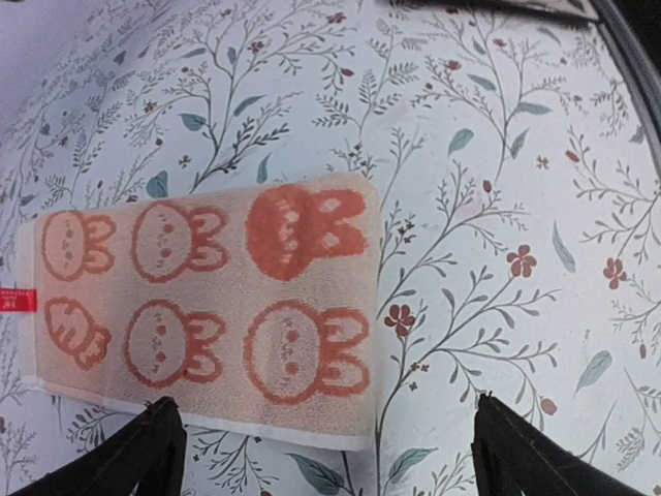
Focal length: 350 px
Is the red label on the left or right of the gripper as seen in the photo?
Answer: Left.
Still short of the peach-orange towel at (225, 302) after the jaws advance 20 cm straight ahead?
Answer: No.
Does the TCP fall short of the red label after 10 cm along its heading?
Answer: No.
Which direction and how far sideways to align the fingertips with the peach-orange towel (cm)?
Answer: 5.2 cm left.
